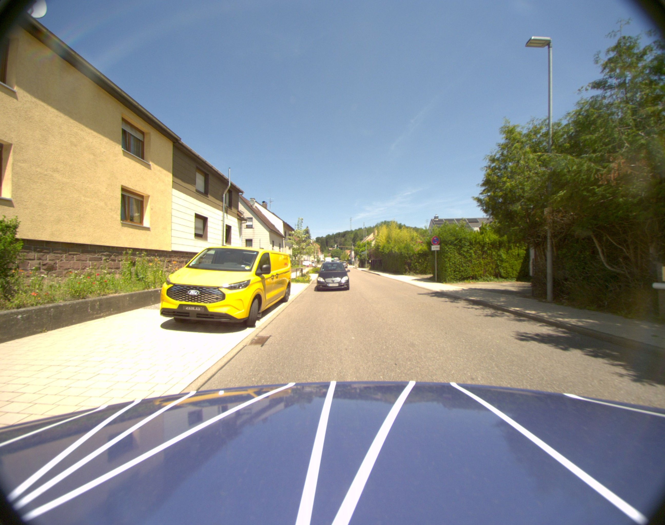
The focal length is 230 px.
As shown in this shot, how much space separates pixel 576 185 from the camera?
5.49 m

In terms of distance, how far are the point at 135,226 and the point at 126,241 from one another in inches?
43.5

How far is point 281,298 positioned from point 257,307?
7.47 feet

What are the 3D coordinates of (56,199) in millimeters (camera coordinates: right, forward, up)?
(-8246, 6930, 1933)

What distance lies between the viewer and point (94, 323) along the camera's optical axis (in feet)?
18.0

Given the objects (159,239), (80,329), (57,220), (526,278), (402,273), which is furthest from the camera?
(402,273)

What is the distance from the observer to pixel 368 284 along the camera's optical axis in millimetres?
15981

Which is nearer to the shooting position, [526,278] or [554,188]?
[554,188]

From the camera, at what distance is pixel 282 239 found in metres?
37.3

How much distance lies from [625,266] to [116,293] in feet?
44.4

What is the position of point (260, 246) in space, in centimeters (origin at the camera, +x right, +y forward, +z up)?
(-947, 3001, 242)

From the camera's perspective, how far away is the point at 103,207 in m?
8.35

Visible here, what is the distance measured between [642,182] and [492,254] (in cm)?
1001

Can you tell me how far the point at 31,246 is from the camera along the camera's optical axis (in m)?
6.43

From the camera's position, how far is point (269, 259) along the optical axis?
686 centimetres

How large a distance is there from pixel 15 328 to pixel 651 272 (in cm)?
1263

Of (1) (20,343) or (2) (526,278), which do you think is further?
(2) (526,278)

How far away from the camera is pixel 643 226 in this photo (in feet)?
17.0

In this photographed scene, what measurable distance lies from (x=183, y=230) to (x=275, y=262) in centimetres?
846

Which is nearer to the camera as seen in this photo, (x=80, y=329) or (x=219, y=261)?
(x=80, y=329)

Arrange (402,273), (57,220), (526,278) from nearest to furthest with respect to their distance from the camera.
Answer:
(57,220), (526,278), (402,273)

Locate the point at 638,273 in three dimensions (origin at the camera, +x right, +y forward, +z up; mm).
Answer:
(7116, 5451, -195)

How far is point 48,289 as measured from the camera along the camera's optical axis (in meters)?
5.53
